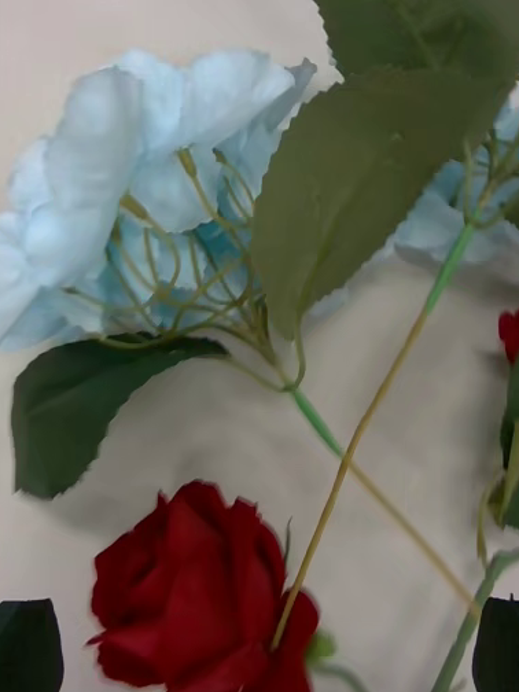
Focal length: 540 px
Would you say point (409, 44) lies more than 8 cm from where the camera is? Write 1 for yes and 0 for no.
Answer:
1
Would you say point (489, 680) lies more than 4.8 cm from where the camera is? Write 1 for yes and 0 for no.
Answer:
1
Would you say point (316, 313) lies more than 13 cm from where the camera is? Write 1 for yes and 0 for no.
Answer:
1
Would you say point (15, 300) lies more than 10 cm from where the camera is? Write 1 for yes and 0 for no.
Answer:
1
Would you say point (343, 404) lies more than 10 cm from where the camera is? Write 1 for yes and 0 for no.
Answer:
1
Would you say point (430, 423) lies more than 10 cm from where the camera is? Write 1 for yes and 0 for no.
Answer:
1
